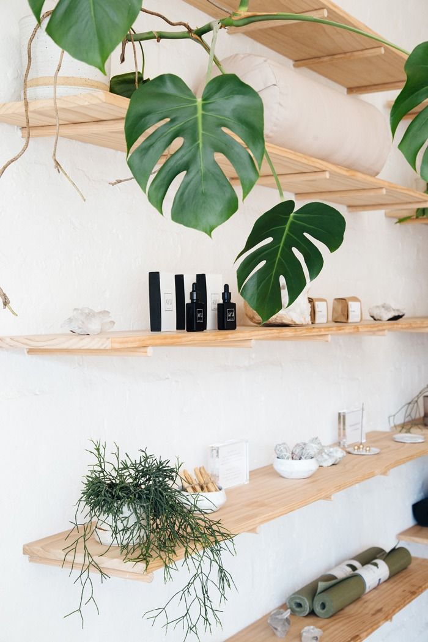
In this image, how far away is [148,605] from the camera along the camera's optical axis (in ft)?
6.02

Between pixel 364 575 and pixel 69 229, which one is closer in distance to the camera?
pixel 69 229

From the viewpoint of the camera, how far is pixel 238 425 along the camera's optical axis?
217cm

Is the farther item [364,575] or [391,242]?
[391,242]

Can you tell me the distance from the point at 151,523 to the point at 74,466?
22cm

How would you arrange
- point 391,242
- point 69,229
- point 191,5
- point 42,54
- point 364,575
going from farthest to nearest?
point 391,242
point 364,575
point 191,5
point 69,229
point 42,54

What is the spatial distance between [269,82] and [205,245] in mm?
452

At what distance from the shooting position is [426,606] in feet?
10.6

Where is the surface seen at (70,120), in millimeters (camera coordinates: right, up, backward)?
(-267, 375, -1422)

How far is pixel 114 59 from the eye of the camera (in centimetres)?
170

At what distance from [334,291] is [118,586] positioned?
1.32m

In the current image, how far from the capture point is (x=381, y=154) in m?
2.39

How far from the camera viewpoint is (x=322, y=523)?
8.50 ft

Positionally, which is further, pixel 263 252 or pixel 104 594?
pixel 104 594

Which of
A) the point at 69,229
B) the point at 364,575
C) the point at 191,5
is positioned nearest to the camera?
the point at 69,229

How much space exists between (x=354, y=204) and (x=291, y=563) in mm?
1259

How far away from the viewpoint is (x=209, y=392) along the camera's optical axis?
206 centimetres

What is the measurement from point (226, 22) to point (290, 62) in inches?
54.9

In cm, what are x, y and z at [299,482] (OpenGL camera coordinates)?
(24, -45, -212)

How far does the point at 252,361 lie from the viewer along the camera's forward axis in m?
2.24

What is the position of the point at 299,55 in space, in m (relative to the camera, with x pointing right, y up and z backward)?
(0.26, 0.82, -2.35)

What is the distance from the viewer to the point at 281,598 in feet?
7.77

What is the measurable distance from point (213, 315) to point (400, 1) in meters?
2.01
